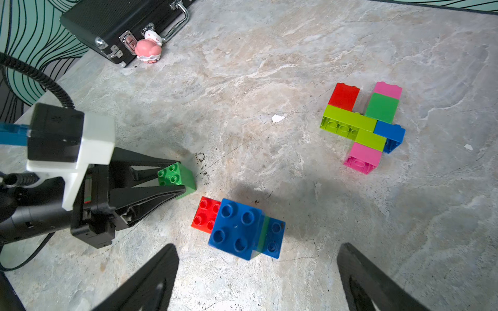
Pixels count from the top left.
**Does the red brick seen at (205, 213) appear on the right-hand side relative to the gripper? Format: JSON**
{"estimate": false}

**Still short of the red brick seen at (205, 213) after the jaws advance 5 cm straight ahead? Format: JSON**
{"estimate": true}

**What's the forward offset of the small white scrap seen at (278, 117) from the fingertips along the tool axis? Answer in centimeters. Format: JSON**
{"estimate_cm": 22.6}

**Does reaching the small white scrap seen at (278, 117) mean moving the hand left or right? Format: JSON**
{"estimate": "right"}

